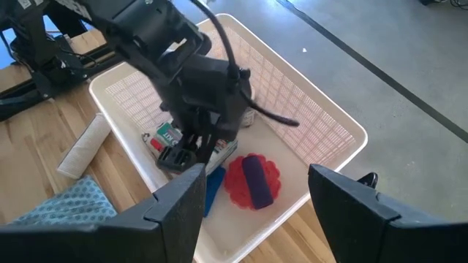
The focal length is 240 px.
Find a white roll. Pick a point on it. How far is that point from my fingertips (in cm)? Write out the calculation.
Where the fingertips would meet: at (261, 172), depth ≈ 10.9 cm
White roll: at (78, 157), depth ≈ 53.1 cm
Ahead = object depth - fingertip depth = 53.1 - 10.9 = 42.2 cm
Right of the fingertips ≈ -36.9 cm
Down from the fingertips ≈ 4.0 cm
Distance = √(ahead² + right² + down²) = √(42.2² + (-36.9)² + 4.0²) = 56.2 cm
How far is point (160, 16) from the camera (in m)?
0.25
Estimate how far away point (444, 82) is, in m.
1.78
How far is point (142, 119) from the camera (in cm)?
52.7
